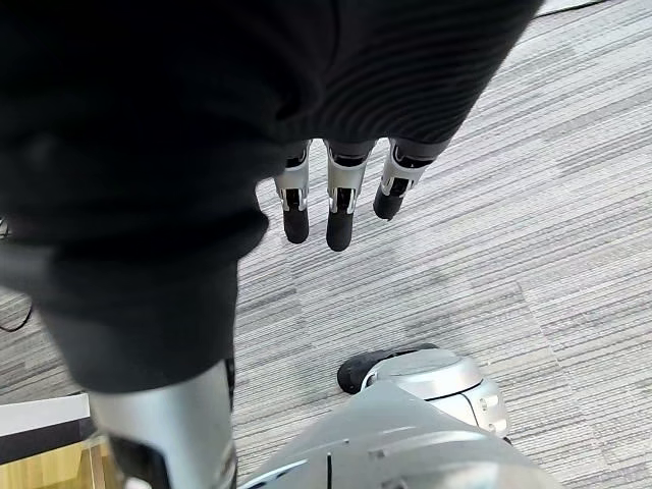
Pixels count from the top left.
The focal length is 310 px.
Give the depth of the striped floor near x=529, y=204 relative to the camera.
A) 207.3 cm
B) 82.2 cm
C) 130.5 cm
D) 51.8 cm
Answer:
D)
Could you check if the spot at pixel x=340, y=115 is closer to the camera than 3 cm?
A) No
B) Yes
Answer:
A)
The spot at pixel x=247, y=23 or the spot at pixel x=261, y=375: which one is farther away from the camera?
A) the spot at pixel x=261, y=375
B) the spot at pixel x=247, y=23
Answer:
A)
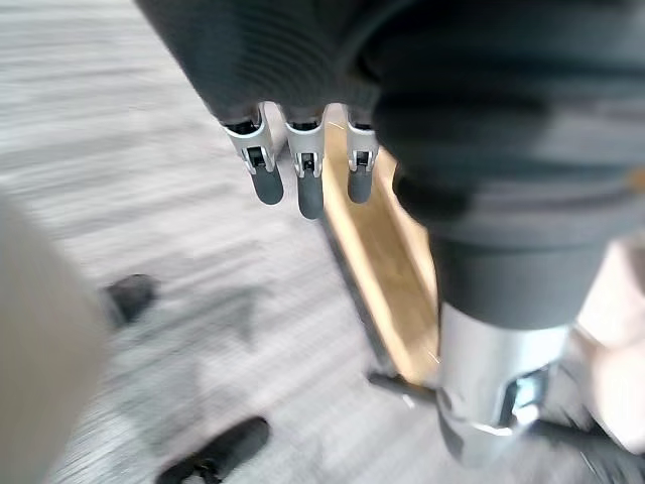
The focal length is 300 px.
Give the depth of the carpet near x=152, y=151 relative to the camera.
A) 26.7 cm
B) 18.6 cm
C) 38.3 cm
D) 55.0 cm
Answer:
D)
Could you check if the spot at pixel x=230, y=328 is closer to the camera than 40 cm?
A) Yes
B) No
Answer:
B)
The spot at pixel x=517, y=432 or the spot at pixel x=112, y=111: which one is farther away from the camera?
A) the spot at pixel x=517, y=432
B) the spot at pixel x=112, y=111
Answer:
B)
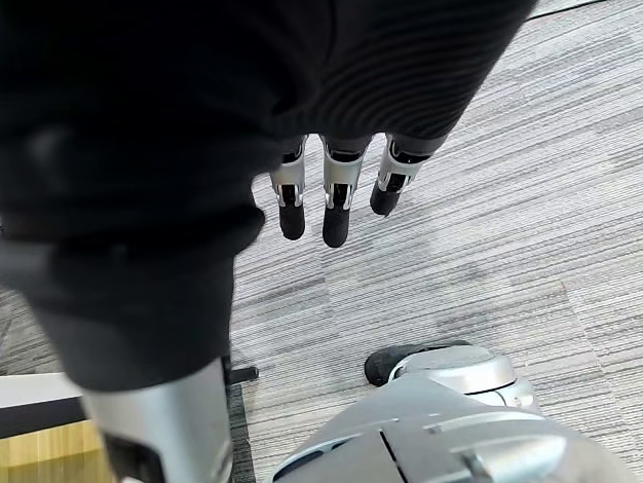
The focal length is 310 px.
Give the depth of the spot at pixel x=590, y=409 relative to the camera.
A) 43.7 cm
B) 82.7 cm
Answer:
A)
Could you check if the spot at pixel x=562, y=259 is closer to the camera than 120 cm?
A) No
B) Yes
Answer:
B)
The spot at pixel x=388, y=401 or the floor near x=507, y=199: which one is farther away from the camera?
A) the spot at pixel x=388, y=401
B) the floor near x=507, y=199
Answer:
B)
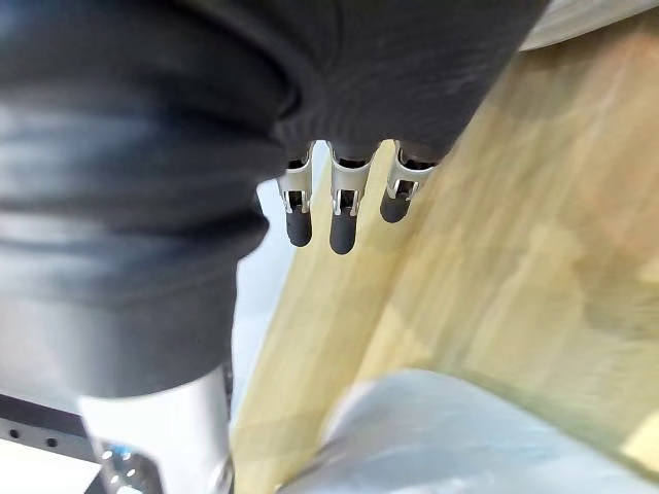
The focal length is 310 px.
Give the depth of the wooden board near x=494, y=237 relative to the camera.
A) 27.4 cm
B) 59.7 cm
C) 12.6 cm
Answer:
C)
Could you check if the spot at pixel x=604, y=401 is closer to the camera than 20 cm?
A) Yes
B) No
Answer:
A)
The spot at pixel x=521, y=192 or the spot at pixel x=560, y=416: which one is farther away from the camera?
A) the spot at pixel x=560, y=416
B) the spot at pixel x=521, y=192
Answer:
B)
